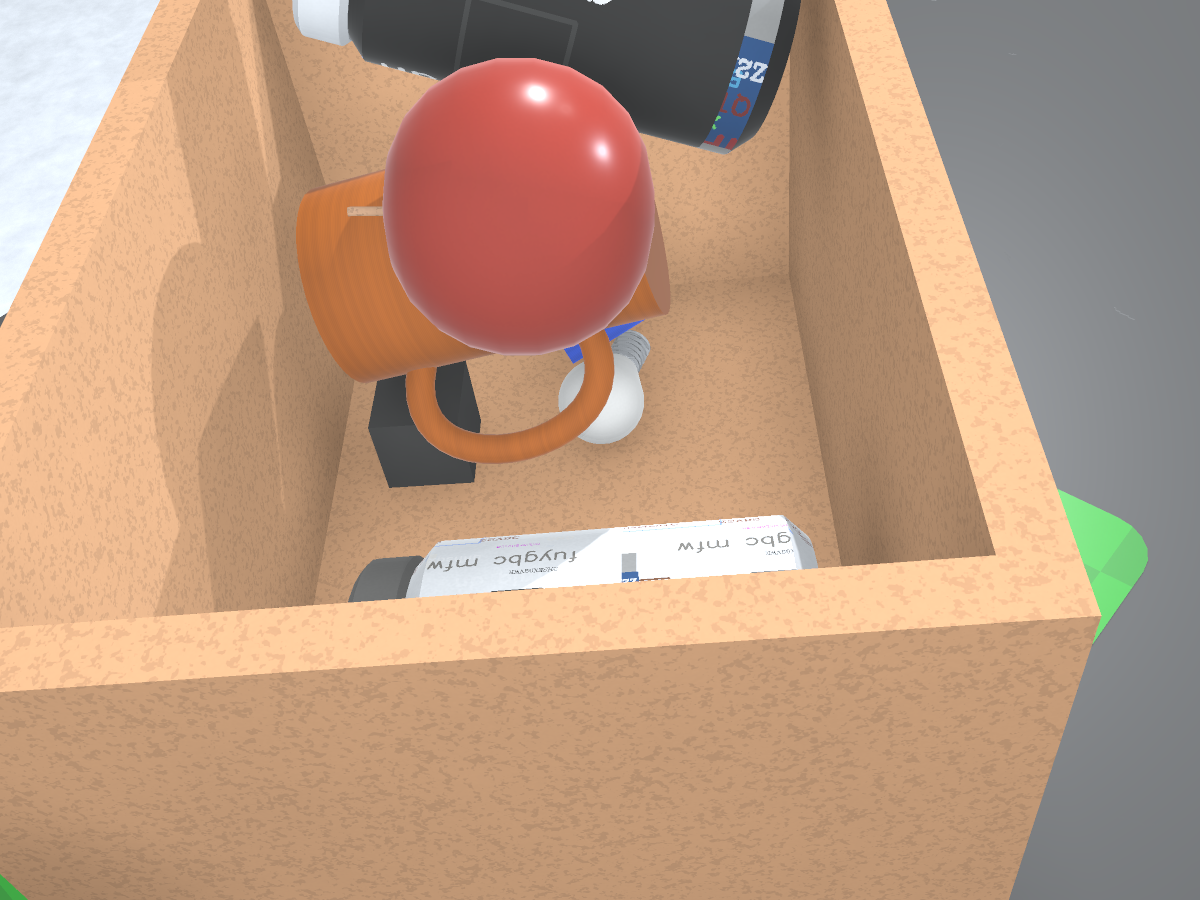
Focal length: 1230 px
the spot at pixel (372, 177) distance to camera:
39.3cm
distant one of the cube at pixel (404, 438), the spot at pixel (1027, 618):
The cube at pixel (404, 438)
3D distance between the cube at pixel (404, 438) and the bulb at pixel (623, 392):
7.7cm
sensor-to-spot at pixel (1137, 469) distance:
41.6cm
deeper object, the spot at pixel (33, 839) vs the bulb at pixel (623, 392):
The bulb at pixel (623, 392)
